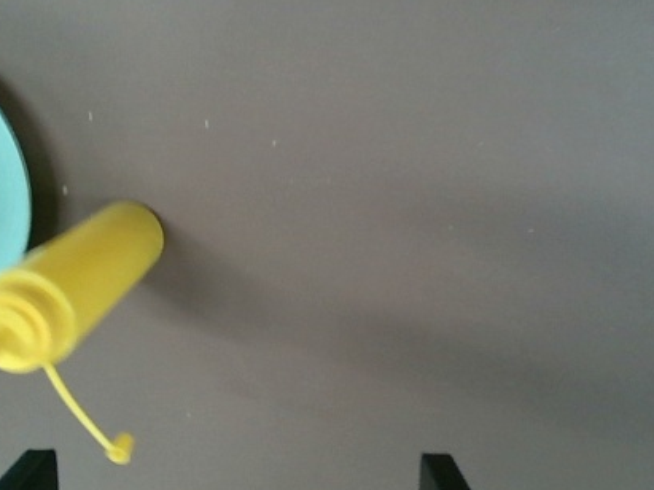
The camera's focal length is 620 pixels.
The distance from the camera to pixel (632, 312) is 40cm.
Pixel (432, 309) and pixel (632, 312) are 12cm apart.
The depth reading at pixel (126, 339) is 42cm.
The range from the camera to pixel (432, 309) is 40cm.
